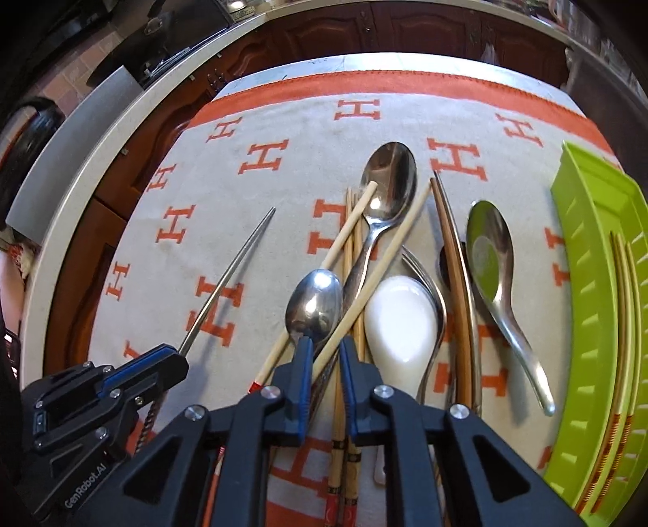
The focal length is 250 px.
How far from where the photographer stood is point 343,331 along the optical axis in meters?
0.13

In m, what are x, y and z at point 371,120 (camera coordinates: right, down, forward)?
(0.045, -0.138, 0.208)

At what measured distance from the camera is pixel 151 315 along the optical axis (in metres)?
0.18

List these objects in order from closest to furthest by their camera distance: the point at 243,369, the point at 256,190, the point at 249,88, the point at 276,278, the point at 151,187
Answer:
the point at 243,369
the point at 276,278
the point at 256,190
the point at 151,187
the point at 249,88

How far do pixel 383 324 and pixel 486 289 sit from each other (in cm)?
6.2

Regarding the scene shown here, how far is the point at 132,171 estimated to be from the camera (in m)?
0.31

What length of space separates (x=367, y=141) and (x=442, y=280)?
134 millimetres

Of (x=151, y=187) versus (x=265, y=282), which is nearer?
(x=265, y=282)

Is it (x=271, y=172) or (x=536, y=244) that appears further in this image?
(x=271, y=172)

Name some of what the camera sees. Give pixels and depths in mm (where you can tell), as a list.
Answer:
- small metal spoon [315, 304]: 133 mm
- metal soup spoon [494, 259]: 119 mm
- white ceramic spoon [401, 320]: 117 mm
- large metal spoon [388, 174]: 153 mm
- chopstick [226, 280]: 166 mm
- lime green tray [595, 284]

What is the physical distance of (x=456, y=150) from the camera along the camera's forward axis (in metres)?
0.17

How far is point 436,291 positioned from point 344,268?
0.06 m

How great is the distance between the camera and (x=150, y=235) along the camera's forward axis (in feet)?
0.74

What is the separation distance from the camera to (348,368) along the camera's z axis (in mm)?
90

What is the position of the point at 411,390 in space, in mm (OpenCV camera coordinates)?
(43, 61, 103)

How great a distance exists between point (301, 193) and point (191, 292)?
0.12 metres

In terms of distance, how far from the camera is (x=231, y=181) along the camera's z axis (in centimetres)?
21.8

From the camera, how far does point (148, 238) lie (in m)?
0.23
